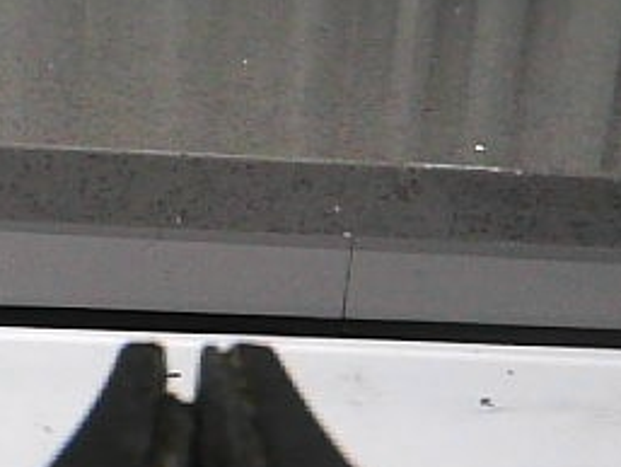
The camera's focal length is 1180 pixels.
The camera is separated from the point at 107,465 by 93 millimeters.
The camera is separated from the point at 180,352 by 572 millimeters.
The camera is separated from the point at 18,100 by 614 millimeters.
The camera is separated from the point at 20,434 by 495 millimeters.
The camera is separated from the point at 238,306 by 603 millimeters.
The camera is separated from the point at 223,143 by 578 millimeters.
